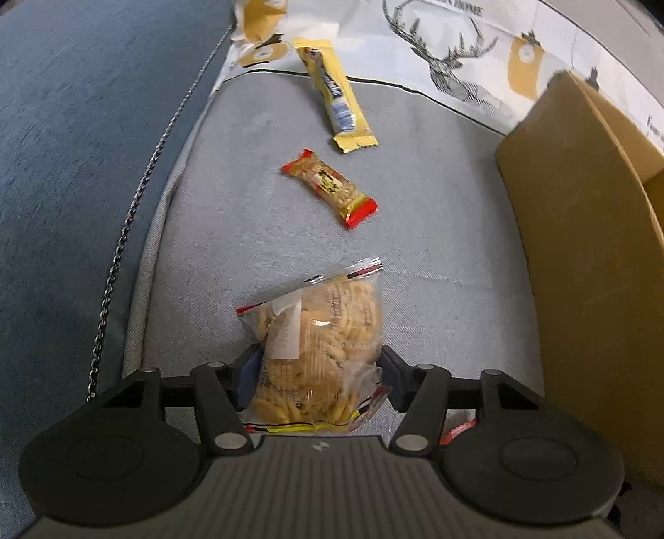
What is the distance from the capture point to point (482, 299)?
20.3 centimetres

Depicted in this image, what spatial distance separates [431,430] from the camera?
0.063 meters

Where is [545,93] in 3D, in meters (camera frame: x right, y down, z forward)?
(0.197, -0.163, 0.183)

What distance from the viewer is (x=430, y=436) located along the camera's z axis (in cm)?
6.1

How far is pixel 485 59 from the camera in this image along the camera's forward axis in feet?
1.087

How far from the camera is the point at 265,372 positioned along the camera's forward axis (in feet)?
0.412

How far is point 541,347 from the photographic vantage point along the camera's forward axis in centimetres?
19.6

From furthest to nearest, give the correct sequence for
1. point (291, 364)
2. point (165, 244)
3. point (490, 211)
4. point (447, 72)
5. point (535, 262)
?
point (447, 72) > point (490, 211) > point (535, 262) > point (165, 244) > point (291, 364)

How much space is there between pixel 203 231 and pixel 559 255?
0.262 metres

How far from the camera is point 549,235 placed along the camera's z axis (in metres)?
0.198

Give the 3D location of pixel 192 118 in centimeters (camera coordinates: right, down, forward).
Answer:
(-11.3, -13.7, 22.5)

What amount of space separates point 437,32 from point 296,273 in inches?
16.01

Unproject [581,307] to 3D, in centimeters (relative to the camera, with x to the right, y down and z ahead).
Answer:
(18.2, 2.1, 16.0)

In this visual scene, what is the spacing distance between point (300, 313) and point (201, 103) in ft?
0.751

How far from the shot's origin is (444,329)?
0.190 meters

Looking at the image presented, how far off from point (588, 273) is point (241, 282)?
23.6cm

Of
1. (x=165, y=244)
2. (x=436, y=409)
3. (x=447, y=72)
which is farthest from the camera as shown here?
(x=447, y=72)

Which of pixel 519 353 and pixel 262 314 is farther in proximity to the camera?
pixel 519 353

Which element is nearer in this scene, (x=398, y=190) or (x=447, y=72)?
(x=398, y=190)

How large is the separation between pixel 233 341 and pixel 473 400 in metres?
0.132

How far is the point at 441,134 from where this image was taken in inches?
10.17

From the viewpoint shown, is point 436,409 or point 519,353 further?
point 519,353

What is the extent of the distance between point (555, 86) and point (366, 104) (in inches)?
7.11
